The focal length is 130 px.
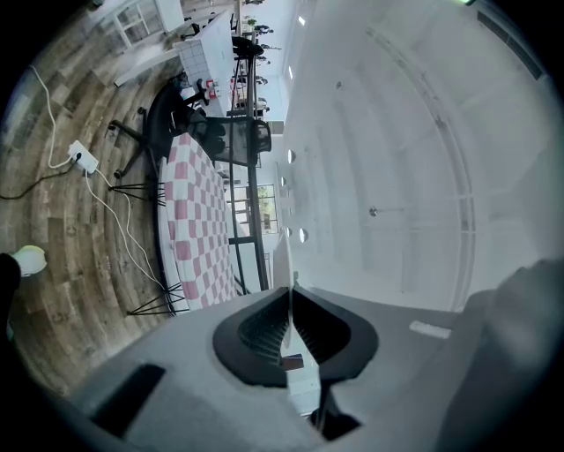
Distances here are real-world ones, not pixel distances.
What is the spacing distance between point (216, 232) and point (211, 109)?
1.146 metres

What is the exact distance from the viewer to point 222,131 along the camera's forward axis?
3.270ft

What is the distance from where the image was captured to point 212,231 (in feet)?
2.734

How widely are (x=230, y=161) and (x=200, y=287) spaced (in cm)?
99.1

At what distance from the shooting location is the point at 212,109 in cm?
92.2

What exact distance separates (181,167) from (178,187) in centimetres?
10.2

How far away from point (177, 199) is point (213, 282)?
0.525 metres

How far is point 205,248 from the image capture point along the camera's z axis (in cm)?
70.0

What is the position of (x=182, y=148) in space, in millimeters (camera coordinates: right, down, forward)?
(-503, -376, 514)

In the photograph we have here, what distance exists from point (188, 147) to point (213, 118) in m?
0.735

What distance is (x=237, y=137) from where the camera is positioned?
41.46 inches

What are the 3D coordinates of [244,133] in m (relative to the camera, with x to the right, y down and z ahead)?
(-0.370, -0.843, 1.072)

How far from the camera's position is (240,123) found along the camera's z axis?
1048 mm

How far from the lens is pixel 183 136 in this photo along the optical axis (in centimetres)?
51.2

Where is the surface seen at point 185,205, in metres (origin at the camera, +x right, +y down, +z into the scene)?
(-0.461, -0.090, 0.536)

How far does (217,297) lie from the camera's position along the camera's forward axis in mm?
730

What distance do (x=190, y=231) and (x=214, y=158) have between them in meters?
0.757

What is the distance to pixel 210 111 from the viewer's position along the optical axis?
3.061 ft
